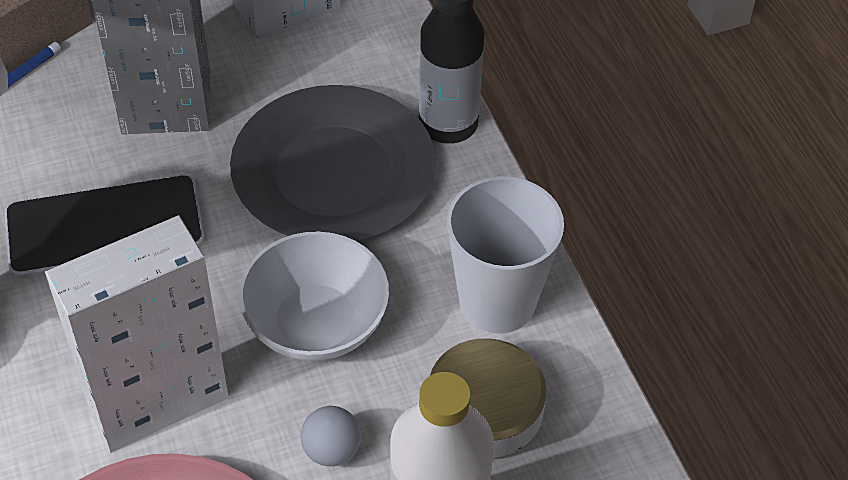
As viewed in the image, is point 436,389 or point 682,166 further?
point 682,166

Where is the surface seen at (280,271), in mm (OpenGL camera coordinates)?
(-110, -24, -1157)

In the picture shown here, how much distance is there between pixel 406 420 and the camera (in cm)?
92.5

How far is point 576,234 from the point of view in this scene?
230.3cm

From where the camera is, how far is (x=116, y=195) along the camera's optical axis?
121.0 centimetres

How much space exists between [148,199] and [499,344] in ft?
1.036

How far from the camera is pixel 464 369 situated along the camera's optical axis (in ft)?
3.561

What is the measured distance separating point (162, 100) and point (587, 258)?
1153 millimetres

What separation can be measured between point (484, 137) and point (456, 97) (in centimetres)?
6.3

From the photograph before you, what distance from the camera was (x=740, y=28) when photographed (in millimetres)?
2572

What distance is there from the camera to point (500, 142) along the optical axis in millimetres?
1260

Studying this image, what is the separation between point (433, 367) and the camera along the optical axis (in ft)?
3.577

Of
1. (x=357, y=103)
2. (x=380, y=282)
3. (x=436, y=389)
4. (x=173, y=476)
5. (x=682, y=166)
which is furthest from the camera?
(x=682, y=166)

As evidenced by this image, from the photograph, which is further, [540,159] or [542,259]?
[540,159]

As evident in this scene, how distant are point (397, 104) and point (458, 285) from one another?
208 mm

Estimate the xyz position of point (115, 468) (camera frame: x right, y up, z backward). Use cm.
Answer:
(-21.5, -15.9, -104.8)

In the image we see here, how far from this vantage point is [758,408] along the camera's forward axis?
212.4cm
